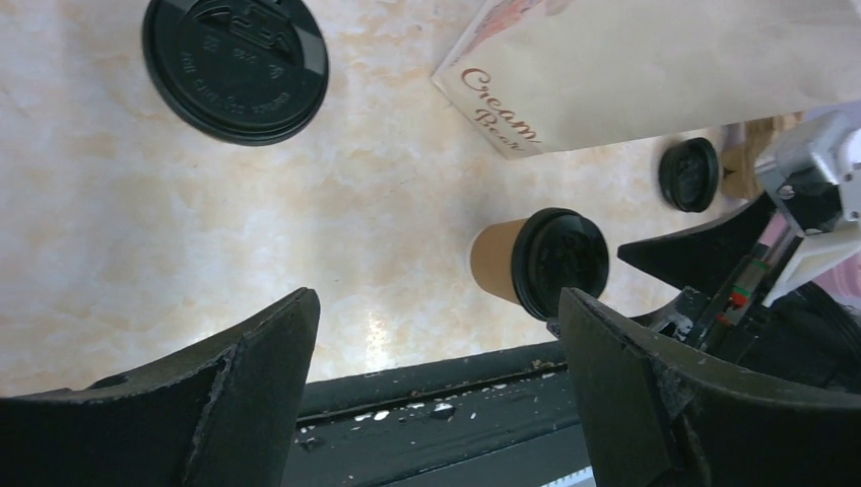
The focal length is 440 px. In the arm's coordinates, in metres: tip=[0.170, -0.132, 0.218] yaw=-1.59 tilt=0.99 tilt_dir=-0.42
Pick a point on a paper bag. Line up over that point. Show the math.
Paper bag: pixel (569, 75)
Spot straight below the gripper: (298, 271)
Gap right in the image ≈ 0.147 m
Gap up in the image ≈ 0.134 m
Image right, in the arm's axes = (cos(yaw), sin(yaw)) = (cos(-1.59), sin(-1.59)) = (-0.019, -1.000)
Image up, in the arm's axes = (-sin(yaw), cos(yaw)) = (1.000, -0.019)
Move = gap right × image right + gap up × image up = 0.147 × (-0.019, -1.000) + 0.134 × (1.000, -0.019) = (0.131, -0.150) m
Goal = tip + move = (0.170, -0.132) + (0.131, -0.150) = (0.301, -0.282) m
Length of the move = √(0.131² + (-0.150)²) = 0.199 m
Already lined up (within 0.02 m)? 0.199 ≥ 0.02, so no
